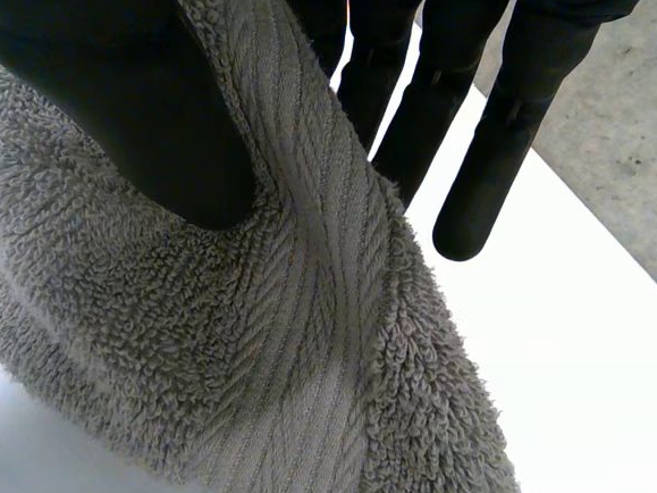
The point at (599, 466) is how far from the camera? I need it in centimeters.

approx. 25.4 centimeters

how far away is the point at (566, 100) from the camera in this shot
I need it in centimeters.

approx. 59.6 centimeters

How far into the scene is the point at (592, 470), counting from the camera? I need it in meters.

approx. 0.247 meters

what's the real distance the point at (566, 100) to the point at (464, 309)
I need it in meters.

approx. 0.461 meters

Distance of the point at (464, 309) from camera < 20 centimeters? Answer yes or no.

no

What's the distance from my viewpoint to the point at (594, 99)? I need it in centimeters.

approx. 57.6 centimeters

